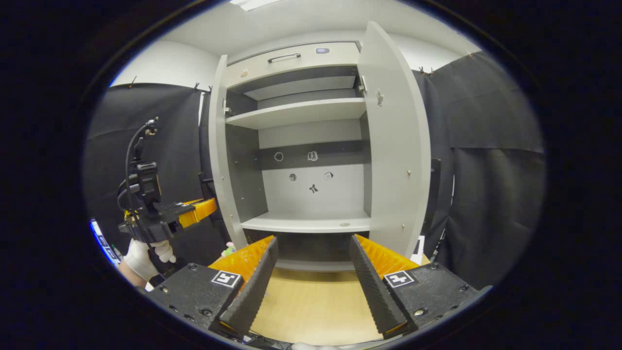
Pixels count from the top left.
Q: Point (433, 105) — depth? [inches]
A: 13.1in
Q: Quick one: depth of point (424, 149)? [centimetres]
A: 9.3cm
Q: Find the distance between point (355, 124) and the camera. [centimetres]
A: 39.0cm
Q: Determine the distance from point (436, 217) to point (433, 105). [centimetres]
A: 42.2cm
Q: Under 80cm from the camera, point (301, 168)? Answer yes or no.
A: yes
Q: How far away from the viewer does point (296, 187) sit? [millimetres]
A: 447mm
